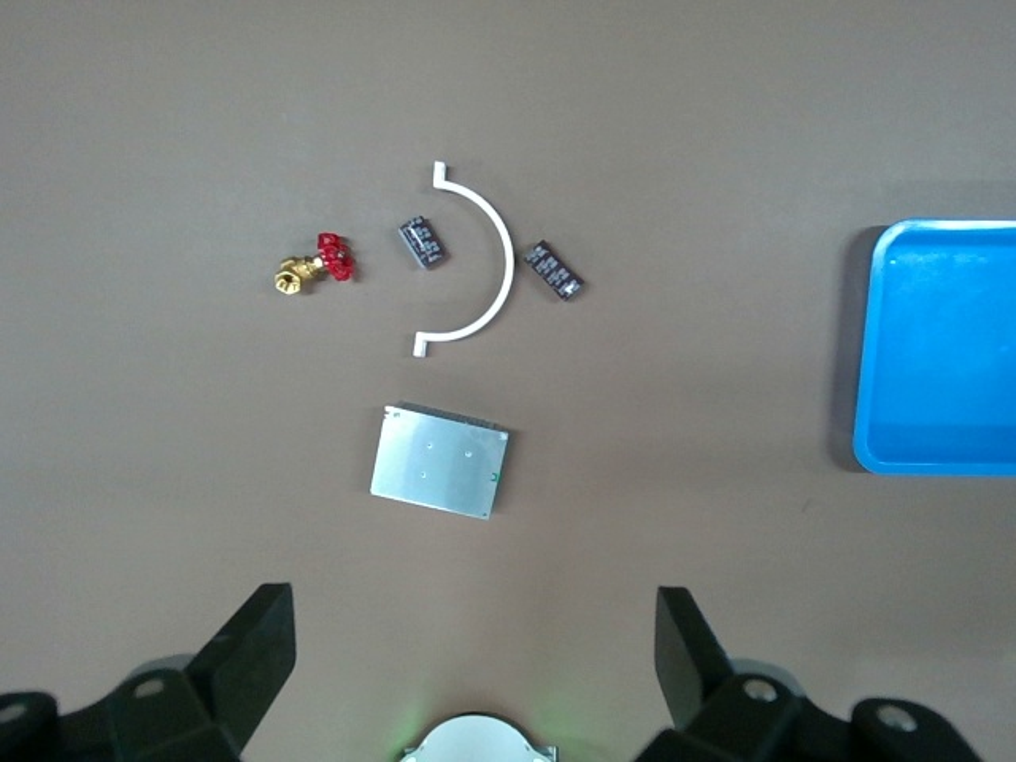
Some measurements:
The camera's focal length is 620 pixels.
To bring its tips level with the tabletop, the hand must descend 51.0 cm.
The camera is 66.2 cm above the tabletop.
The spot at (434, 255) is 2.3 cm above the tabletop.
